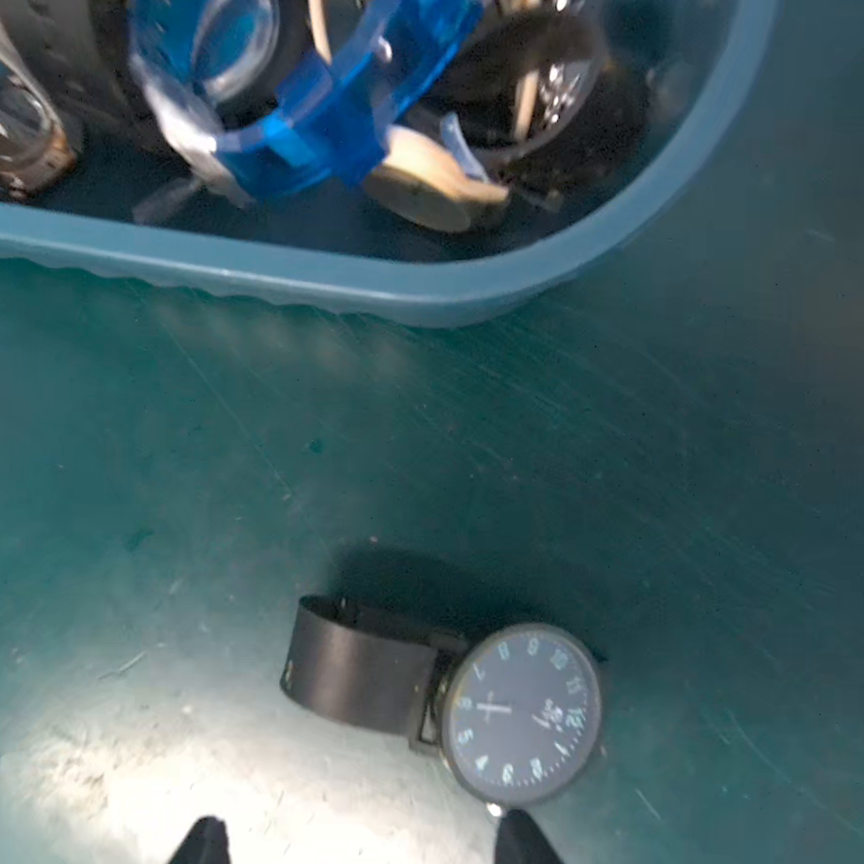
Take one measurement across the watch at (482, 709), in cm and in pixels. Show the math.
Physical span ≈ 7.5 cm
Opposite edges: (282, 684), (601, 725)
Span in pixels = sqrt((601 - 282)^2 + (725 - 684)^2) = 322 px
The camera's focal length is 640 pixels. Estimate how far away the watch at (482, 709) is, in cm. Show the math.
Depth = focal length * physical span / span in pixels = 640 * 7.5 / 322 = 14.9 cm
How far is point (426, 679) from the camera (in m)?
0.14
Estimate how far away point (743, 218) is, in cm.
15.7
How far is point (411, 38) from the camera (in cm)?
11.9
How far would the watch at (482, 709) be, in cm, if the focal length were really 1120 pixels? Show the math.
Depth = focal length * physical span / span in pixels = 1120 * 7.5 / 322 = 26.1 cm
